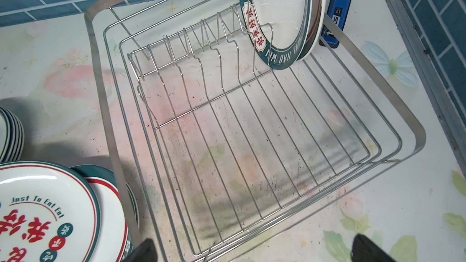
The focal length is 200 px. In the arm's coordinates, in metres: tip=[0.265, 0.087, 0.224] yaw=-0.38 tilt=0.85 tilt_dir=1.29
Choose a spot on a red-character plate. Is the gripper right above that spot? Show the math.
Red-character plate: at (25, 224)
Spot straight below the gripper: (266, 228)
Gap right in the image ~ -0.354 m
Gap up in the image ~ 0.006 m
Image right, in the arm's axes = (cos(yaw), sin(yaw)) = (cos(-0.38), sin(-0.38)) = (0.929, -0.371)
Image up, in the arm's axes = (-sin(yaw), cos(yaw)) = (0.371, 0.929)
Move = gap right * image right + gap up * image up = -0.354 * (0.929, -0.371) + 0.006 * (0.371, 0.929) = (-0.327, 0.137) m
Goal = tip + move = (0.265, 0.087) + (-0.327, 0.137) = (-0.062, 0.224) m
Length of the move = sqrt((-0.327)**2 + 0.137**2) = 0.355 m
Lined up (within 0.02 m)? 0.355 >= 0.02, so no
